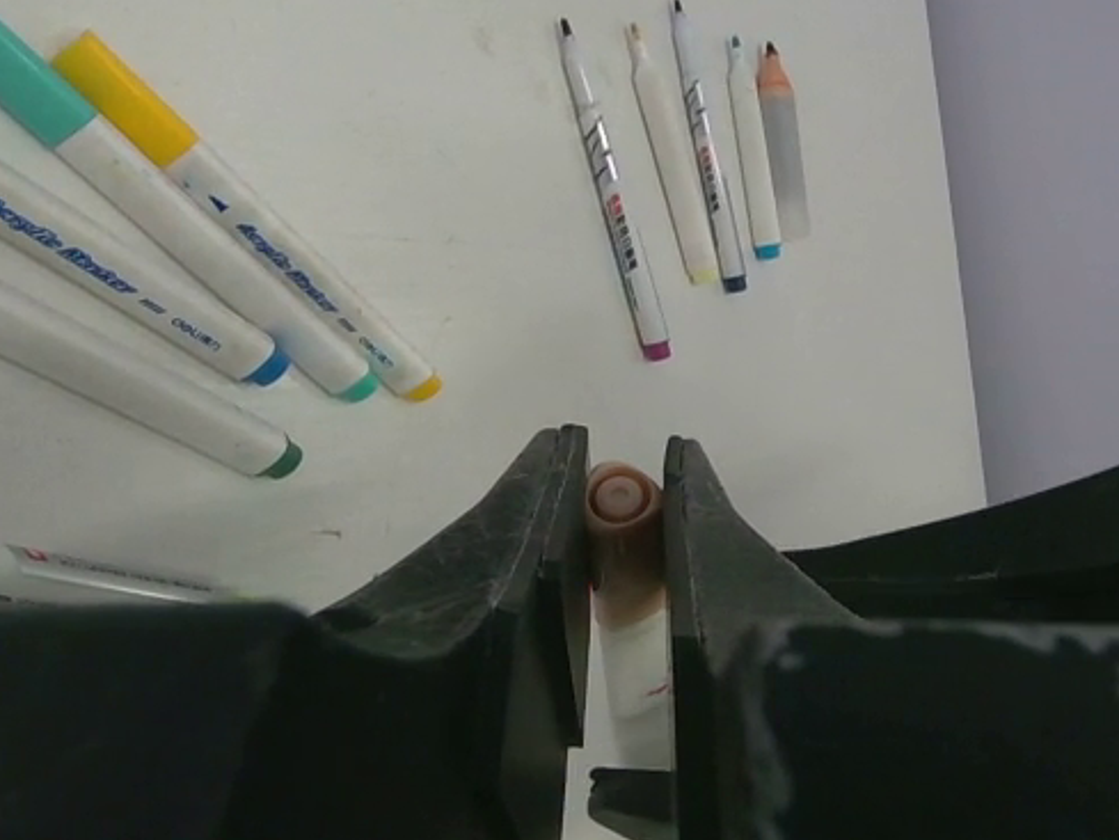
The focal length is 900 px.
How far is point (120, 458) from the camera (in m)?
0.196
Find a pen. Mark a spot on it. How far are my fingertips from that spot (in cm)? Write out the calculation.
Where the fingertips would meet: at (629, 449), depth ~ 15.0 cm
Pen: at (630, 252), depth ~ 34.8 cm
Forward = object depth - fingertip depth = 34.8 - 15.0 = 19.8 cm
Right of the fingertips ~ -0.6 cm
Down from the fingertips ~ -5.4 cm
Distance = sqrt(forward**2 + right**2 + down**2) = sqrt(19.8**2 + (-0.6)**2 + (-5.4)**2) = 20.5 cm
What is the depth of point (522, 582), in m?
0.084
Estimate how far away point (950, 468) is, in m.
0.657
